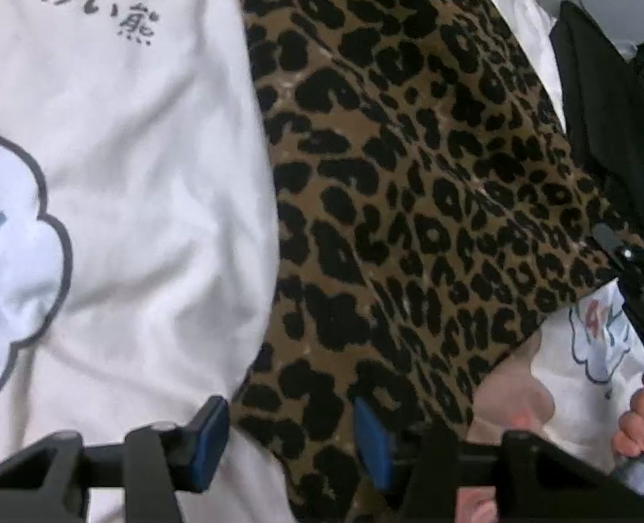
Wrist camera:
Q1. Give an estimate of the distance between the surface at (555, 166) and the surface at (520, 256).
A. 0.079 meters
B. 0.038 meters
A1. A

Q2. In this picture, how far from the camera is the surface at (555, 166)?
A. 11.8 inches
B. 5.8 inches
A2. A

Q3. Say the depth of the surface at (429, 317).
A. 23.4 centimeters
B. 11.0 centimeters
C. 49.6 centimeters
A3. A

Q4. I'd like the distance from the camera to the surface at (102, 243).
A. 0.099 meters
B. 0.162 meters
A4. B

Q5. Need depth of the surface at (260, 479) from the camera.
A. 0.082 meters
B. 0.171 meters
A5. B

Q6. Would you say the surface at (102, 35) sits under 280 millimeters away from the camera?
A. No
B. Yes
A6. B

